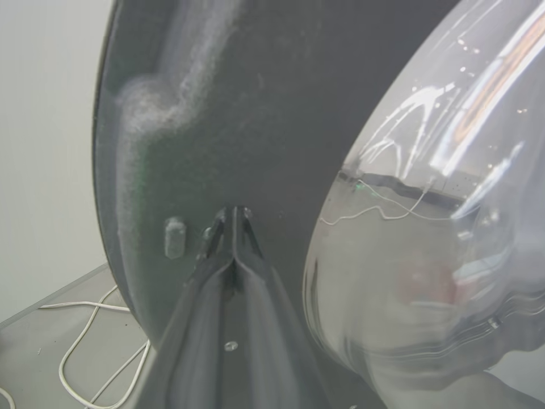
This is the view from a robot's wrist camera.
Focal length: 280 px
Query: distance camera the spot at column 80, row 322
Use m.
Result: 0.674 m
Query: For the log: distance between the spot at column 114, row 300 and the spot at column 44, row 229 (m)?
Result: 0.258 m
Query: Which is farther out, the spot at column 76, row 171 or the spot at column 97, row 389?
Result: the spot at column 76, row 171
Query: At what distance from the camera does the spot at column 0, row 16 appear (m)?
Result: 0.412 m
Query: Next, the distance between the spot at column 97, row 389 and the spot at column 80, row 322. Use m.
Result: 0.208 m
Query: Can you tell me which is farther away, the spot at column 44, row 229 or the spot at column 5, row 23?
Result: the spot at column 44, row 229
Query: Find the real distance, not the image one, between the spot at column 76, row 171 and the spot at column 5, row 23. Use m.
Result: 0.328 m
